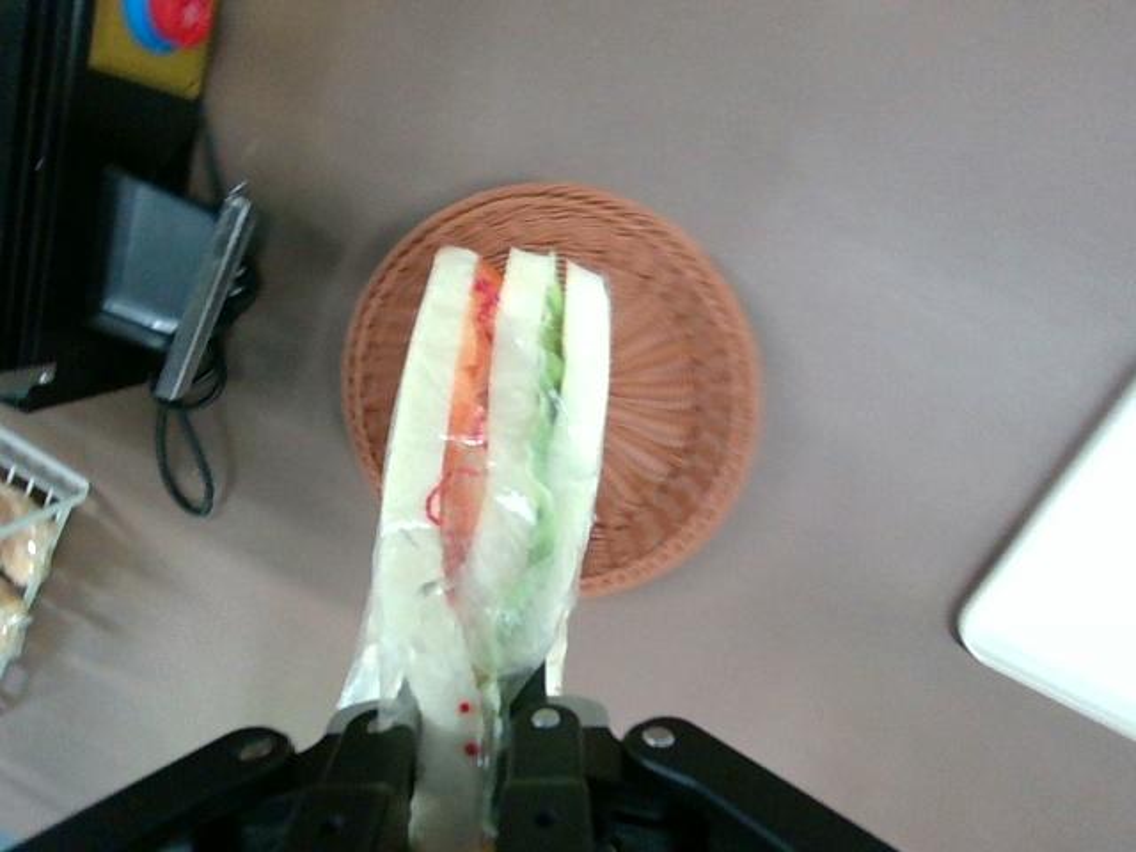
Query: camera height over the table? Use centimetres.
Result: It's 51.7 centimetres up.
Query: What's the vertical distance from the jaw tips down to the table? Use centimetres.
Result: The drop is 37.7 centimetres.
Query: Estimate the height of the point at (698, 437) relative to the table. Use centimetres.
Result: It's 2.2 centimetres up.
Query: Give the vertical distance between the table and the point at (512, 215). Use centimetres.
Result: It's 4.8 centimetres up.
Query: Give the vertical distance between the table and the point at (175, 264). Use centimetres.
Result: It's 5.9 centimetres up.
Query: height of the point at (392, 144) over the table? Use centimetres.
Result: Its height is 0.0 centimetres.
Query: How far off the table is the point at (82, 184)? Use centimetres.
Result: Its height is 10.0 centimetres.
